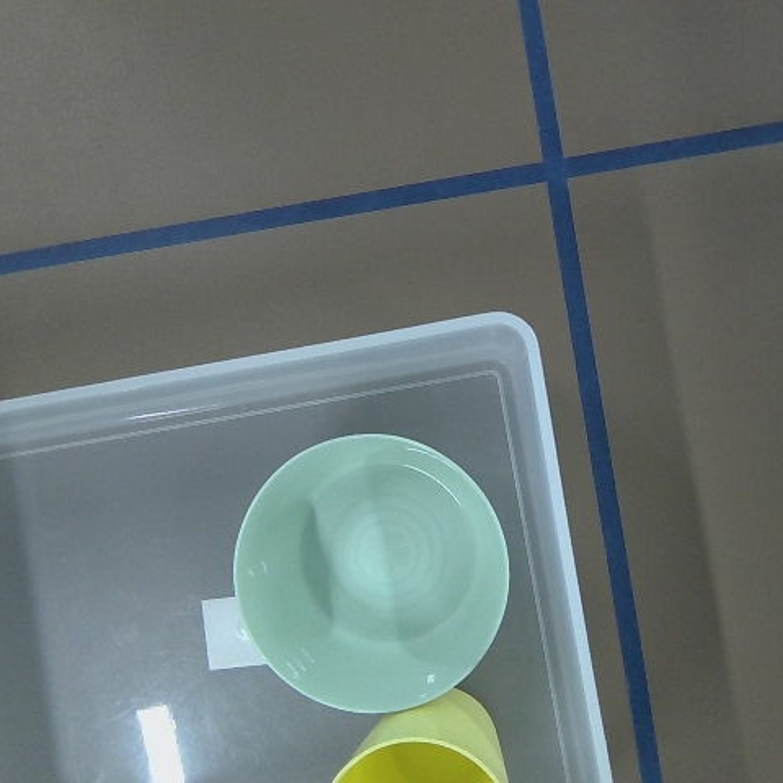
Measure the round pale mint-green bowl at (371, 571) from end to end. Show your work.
Real size ≈ 12.3 cm
Opposite edges: (371, 434), (371, 713)
Size in the image = 713 − 434 = 279 px
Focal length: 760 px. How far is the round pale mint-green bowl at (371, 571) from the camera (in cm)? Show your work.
Distance from the camera = focal length × real size ÷ size in the image = 760 × 12.3 ÷ 279 = 33.5 cm
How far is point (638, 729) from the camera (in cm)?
37.0
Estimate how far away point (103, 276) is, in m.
0.383
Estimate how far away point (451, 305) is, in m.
0.376
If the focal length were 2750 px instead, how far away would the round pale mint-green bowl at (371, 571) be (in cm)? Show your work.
Distance from the camera = focal length × real size ÷ size in the image = 2750 × 12.3 ÷ 279 = 121.2 cm
